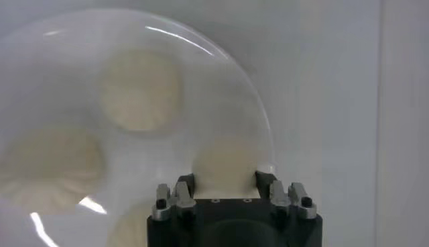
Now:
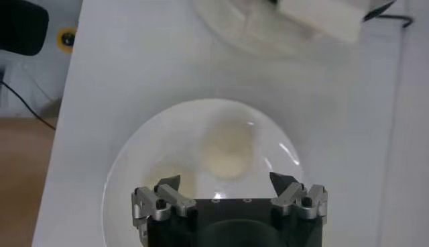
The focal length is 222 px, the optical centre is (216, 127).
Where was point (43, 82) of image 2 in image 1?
out of view
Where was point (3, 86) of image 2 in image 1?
out of view
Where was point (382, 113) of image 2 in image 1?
[371, 13]
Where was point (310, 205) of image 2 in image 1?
on the gripper
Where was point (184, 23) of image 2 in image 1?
out of view
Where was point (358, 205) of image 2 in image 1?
[351, 144]
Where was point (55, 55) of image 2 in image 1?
out of view
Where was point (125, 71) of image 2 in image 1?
out of view
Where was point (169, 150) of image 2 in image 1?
[41, 102]
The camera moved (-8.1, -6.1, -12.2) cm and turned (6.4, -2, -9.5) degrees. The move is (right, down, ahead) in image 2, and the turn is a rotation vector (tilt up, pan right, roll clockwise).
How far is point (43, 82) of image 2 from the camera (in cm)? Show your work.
Same point in image 1: out of view, so can't triangulate
Estimated depth ≈ 74.9 cm
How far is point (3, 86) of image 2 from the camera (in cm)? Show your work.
Same point in image 1: out of view, so can't triangulate
Estimated depth ≈ 71.1 cm
